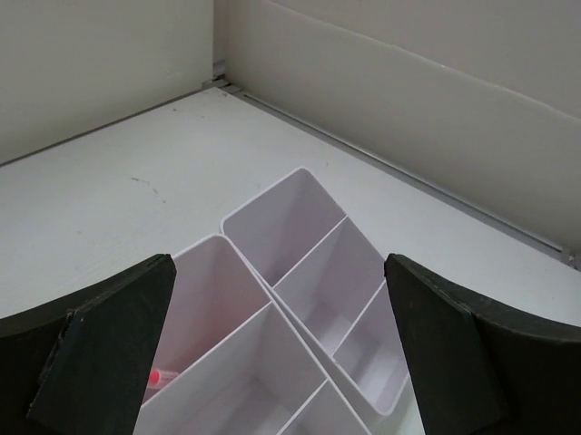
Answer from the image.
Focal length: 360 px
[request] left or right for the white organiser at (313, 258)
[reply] right
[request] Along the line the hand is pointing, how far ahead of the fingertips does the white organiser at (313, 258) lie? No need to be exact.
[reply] around 6 cm
